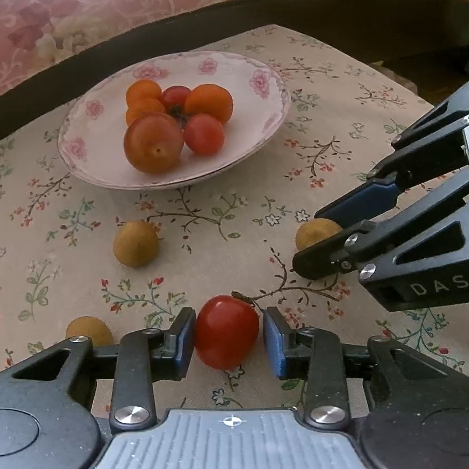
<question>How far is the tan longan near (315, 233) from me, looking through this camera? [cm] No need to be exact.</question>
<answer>15 cm, roughly.</answer>
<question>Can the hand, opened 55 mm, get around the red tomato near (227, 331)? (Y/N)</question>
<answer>Y.</answer>
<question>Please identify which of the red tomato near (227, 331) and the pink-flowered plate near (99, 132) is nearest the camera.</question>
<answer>The red tomato sits closer.</answer>
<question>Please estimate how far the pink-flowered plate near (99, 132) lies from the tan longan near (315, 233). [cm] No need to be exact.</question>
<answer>I'd say 17 cm.</answer>
